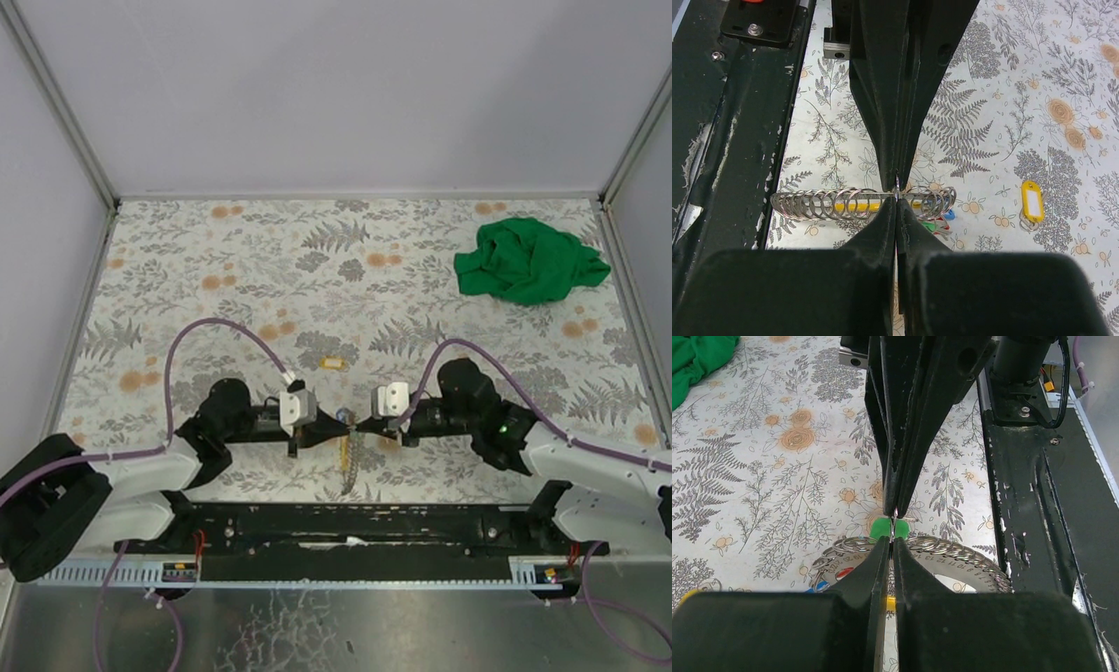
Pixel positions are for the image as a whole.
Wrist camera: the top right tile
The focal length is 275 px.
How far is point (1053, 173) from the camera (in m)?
0.322
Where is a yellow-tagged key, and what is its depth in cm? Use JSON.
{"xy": [1030, 201], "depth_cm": 29.8}
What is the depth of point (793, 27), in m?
0.318
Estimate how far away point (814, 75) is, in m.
0.302
